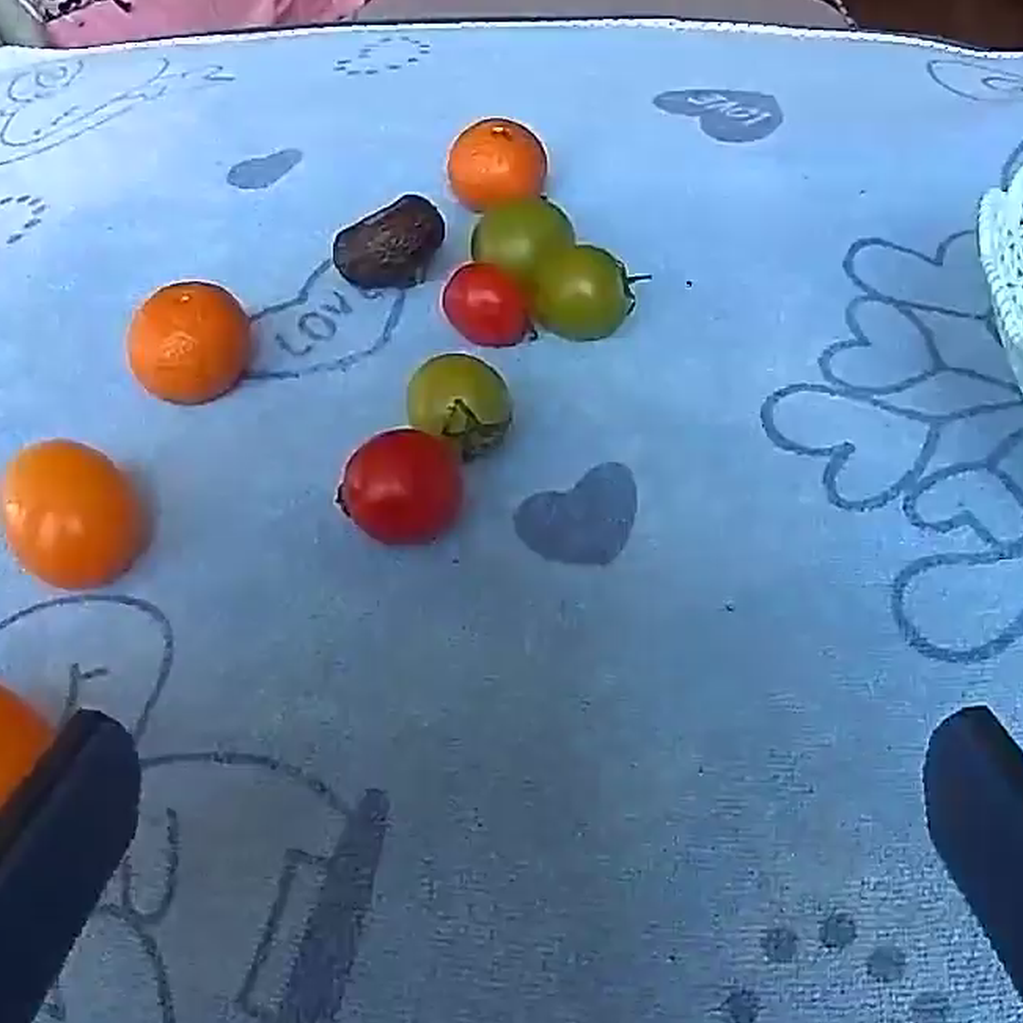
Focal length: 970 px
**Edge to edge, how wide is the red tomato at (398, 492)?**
The red tomato at (398, 492): about 30 millimetres.

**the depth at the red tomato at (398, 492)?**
Roughly 235 millimetres from the viewpoint.

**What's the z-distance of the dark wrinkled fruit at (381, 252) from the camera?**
The depth is 322 millimetres.

